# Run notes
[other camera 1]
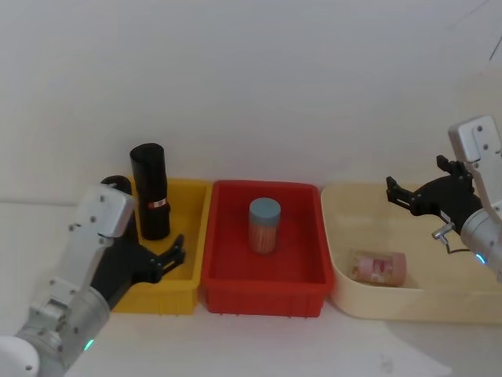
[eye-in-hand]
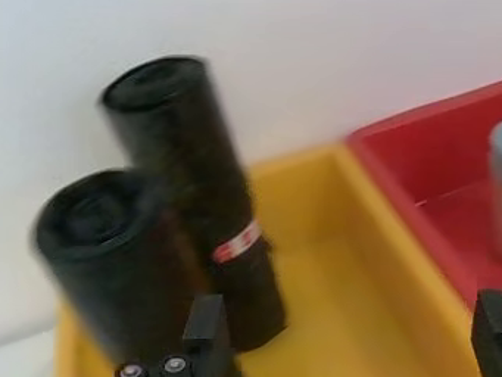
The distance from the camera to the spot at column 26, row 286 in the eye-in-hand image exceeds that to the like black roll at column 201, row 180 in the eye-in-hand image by 11.5 cm.
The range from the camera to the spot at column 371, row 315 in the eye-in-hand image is 32.8 cm.
